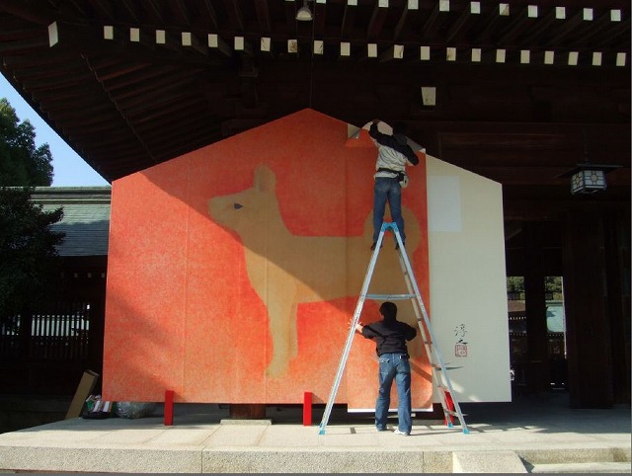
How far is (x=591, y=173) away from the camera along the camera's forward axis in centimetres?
650

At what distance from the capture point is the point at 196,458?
14.7ft

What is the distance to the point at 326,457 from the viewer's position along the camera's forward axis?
4492 mm

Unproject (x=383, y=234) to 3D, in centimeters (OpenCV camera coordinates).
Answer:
(66, -3, 567)

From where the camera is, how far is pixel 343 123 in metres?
6.23

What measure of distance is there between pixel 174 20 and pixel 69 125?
2.61 meters

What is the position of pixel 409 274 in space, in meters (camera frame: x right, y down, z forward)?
(0.89, 0.35, 5.57)

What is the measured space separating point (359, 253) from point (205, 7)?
276cm

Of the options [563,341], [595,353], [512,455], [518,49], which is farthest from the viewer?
[563,341]

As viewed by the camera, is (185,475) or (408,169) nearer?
(185,475)

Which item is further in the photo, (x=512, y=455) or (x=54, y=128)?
(x=54, y=128)

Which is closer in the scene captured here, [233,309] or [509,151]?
[233,309]

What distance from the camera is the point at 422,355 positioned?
5957 millimetres

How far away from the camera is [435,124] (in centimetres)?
665

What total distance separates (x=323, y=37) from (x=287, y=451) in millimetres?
3695

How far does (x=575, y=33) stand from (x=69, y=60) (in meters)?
4.85

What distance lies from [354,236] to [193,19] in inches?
103

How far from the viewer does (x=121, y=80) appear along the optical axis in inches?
245

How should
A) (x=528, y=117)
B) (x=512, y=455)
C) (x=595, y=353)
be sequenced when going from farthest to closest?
(x=595, y=353) → (x=528, y=117) → (x=512, y=455)

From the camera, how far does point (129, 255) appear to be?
5.96 metres

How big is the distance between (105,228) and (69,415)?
163 inches

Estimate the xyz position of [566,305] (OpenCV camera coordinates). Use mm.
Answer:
(3703, 1000, 8594)

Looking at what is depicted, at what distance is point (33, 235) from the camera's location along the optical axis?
8516 mm
